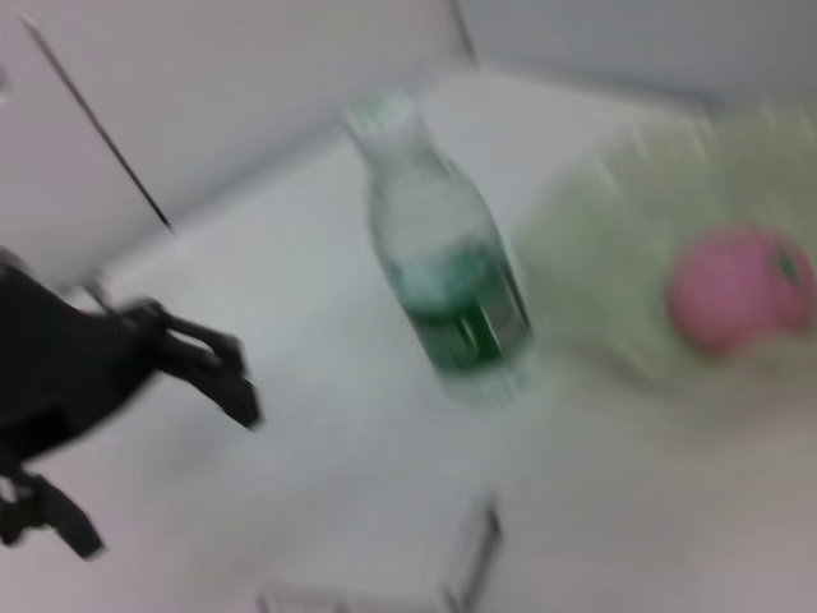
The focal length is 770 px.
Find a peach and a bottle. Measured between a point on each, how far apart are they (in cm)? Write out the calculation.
Peach: pixel (741, 287), depth: about 34.4 cm
Bottle: pixel (448, 256), depth: about 35.2 cm
Offset across the image: about 13.0 cm
Depth offset = 35.2 - 34.4 = 0.8 cm
Total distance = sqrt(offset across the image^2 + depth offset^2) = sqrt(13.0^2 + 0.8^2) = 13.0 cm
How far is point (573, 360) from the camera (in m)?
0.416
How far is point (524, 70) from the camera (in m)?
0.730
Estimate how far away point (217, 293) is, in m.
0.614
